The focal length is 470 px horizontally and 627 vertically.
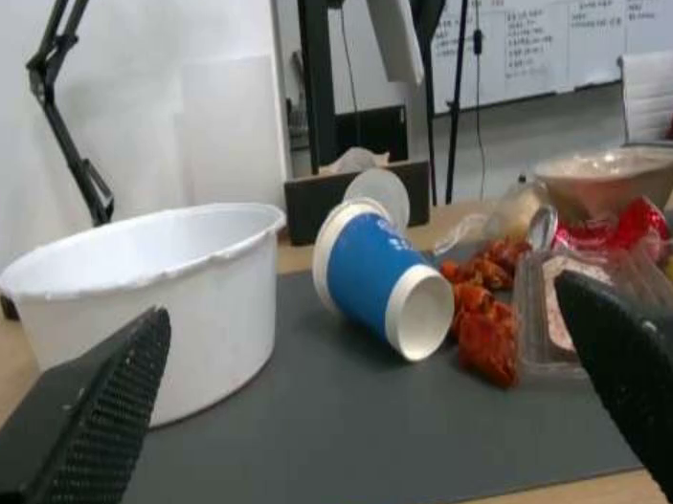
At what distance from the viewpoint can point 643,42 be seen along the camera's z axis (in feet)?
8.768

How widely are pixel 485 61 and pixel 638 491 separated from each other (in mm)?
2611

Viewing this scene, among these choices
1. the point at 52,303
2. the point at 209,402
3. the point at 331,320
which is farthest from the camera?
the point at 331,320

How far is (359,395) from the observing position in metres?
0.333

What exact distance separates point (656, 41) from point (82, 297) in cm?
322.7

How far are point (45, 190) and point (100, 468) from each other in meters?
0.842

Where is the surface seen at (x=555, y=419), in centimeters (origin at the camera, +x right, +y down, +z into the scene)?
(13.3, 7.7, 28.5)

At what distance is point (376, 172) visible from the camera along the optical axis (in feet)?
1.909

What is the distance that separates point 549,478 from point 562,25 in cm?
280.6

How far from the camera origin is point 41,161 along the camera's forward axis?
2.535ft

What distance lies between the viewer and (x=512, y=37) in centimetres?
259.0

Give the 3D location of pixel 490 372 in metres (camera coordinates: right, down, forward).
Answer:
(0.107, 0.063, 0.327)

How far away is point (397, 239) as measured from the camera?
387mm

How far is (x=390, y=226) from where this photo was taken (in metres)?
0.407

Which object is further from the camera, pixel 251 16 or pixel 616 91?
pixel 616 91

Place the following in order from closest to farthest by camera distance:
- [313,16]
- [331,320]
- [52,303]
[52,303]
[331,320]
[313,16]

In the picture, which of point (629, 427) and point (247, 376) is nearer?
point (629, 427)

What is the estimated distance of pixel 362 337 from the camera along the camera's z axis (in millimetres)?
410

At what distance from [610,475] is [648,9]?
10.090ft

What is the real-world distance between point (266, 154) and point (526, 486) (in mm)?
607

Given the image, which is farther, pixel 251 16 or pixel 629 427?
pixel 251 16

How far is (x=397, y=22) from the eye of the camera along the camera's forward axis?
1.308 m

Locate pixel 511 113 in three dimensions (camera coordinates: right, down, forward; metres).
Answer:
(1.091, -0.647, 2.957)
